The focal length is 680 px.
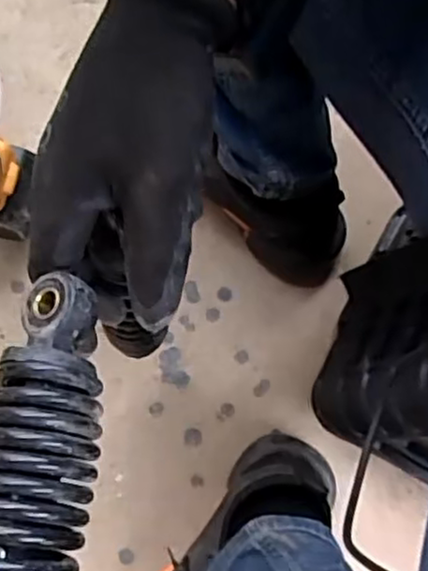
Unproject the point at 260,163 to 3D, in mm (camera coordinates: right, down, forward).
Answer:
(33, -94, 539)

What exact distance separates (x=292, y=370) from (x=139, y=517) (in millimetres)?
198

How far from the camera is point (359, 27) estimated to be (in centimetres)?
38.2

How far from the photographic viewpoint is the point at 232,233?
69.2cm

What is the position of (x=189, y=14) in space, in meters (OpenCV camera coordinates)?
(-0.010, -0.102, 0.258)

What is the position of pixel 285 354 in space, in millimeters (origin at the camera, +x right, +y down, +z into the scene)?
(63, 66, 677)

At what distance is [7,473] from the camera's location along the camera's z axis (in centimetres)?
23.1

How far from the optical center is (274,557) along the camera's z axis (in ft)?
1.63

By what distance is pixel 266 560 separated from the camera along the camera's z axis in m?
0.50

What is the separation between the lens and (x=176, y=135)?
0.865 ft

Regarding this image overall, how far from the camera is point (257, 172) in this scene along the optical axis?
0.54 m

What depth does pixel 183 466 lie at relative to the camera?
0.64 metres

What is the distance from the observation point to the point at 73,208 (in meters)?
0.28

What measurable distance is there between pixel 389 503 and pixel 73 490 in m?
0.50
